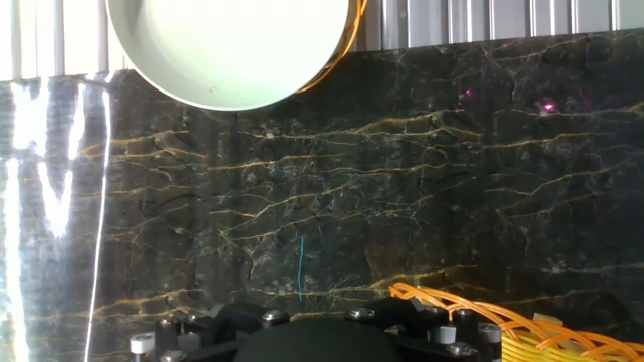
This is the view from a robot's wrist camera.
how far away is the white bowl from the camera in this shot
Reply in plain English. The estimated depth of the white bowl from the camera is 40.8 centimetres.
